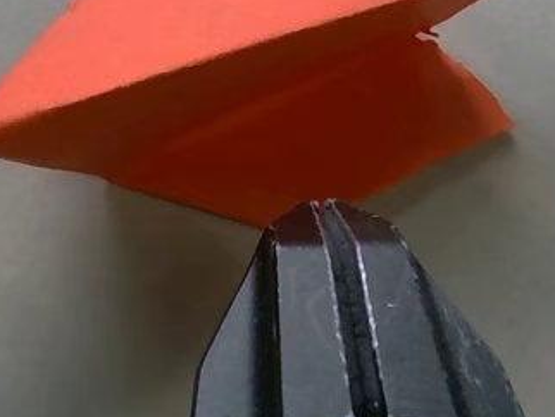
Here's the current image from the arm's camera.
I'm trying to figure out if pixel (459,62) or pixel (309,261) is closer to the camera. Which?
[1] pixel (459,62)
[2] pixel (309,261)
-> 2
Could you estimate how far pixel (354,317) is from the camera?
[1] 3.3 centimetres
[2] 14.0 centimetres
[3] 28.9 centimetres
[4] 6.8 centimetres
-> 4
distance camera pixel (169,255)
[1] 18.1 centimetres
[2] 12.9 centimetres
-> 2
Now determine: pixel (121,283) or pixel (423,45), which is farther from the camera?
[1] pixel (423,45)
[2] pixel (121,283)
-> 1
How far off is pixel (459,62) from pixel (169,255)?
[1] 16.5 centimetres
[2] 11.0 centimetres
[3] 24.7 centimetres
[4] 7.3 centimetres
-> 2
Please compute the straight-line distance between pixel (354,317) and pixel (309,261). (Unit: centimetres)
-> 0.9 centimetres
Could you estimate how far pixel (262,136) is from the camera?
[1] 13.0 centimetres
[2] 26.9 centimetres
-> 1
Straight-line distance, pixel (121,283) to pixel (262,136)?
[1] 7.2 centimetres
[2] 3.8 centimetres
-> 2
